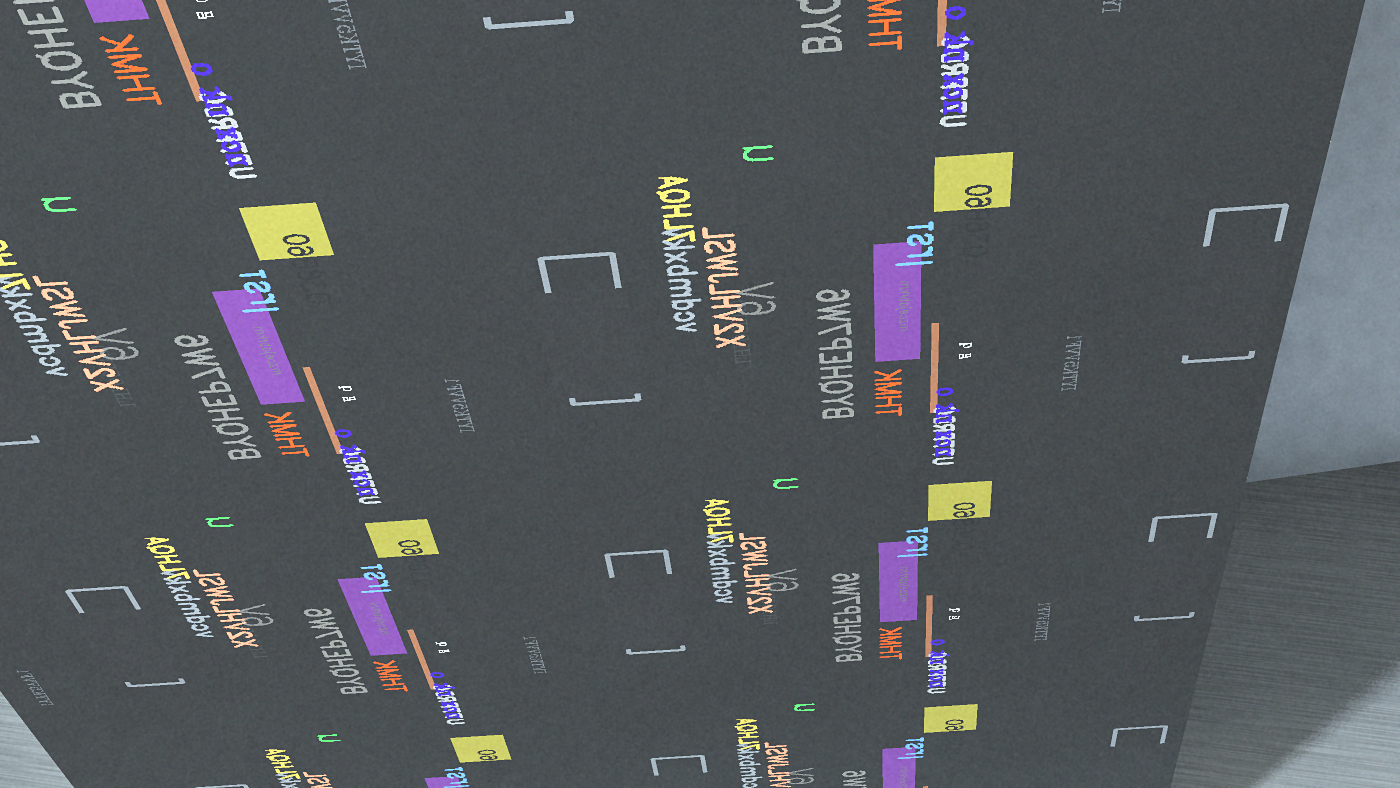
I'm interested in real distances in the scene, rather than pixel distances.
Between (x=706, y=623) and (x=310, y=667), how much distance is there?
6.1cm

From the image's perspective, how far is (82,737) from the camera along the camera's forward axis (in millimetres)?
408

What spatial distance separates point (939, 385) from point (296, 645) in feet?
0.374

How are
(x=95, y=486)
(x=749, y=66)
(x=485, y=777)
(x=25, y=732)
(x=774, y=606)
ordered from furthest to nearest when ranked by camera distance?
(x=25, y=732) → (x=485, y=777) → (x=774, y=606) → (x=95, y=486) → (x=749, y=66)

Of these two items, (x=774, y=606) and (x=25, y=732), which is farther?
(x=25, y=732)

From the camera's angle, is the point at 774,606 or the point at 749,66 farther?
the point at 774,606

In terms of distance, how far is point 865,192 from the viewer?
285 mm

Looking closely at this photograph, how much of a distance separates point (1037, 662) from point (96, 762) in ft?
0.499

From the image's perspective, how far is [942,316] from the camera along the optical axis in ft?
1.010

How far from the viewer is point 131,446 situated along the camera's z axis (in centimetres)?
32.7

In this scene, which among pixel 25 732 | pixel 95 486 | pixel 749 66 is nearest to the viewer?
pixel 749 66

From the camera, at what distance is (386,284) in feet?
0.974

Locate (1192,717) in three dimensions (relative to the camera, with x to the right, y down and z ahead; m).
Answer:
(0.095, 0.063, 0.498)

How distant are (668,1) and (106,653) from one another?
0.560ft

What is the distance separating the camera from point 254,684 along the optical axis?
393mm

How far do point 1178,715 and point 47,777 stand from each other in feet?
0.743

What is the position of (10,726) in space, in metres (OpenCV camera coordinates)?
(-0.138, 0.066, 0.514)

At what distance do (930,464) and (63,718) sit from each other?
0.489ft

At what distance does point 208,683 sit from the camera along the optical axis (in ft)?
1.286

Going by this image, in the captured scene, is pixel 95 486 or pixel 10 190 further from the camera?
pixel 95 486

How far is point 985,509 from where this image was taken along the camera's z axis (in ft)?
1.155

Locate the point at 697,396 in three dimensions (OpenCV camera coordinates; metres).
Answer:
(0.000, 0.000, 0.322)

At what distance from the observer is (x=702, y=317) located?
0.306 meters
